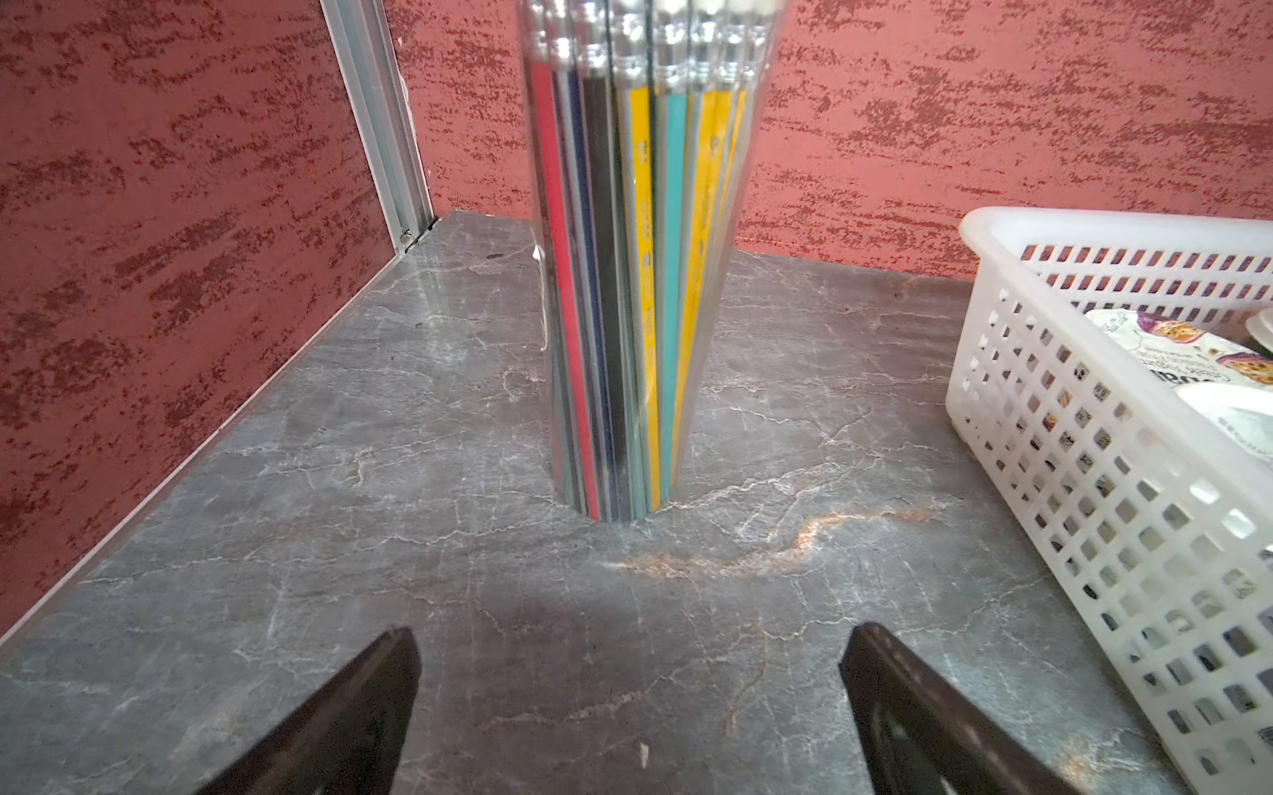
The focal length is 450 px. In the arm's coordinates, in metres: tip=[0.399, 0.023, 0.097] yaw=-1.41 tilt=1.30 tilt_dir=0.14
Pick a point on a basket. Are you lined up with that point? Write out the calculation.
Basket: pixel (1134, 492)
Where the gripper would land if lowered vertically: (612, 750)
Error right in the picture ~ 0.187 m
Error up in the picture ~ 0.061 m
Picture right, in the arm's axes = (cos(yaw), sin(yaw)) = (cos(-1.41), sin(-1.41)) = (0.160, -0.987)
Picture up, in the arm's axes = (-sin(yaw), cos(yaw)) = (0.987, 0.160)
Move = error right * picture right + error up * picture up = 0.187 * (0.160, -0.987) + 0.061 * (0.987, 0.160) = (0.090, -0.175) m
New position = tip + move = (0.399, 0.023) + (0.090, -0.175) = (0.489, -0.152) m
Distance to move = sqrt(0.090**2 + (-0.175)**2) = 0.197 m
Lined up (within 0.02 m)? 0.197 >= 0.02, so no
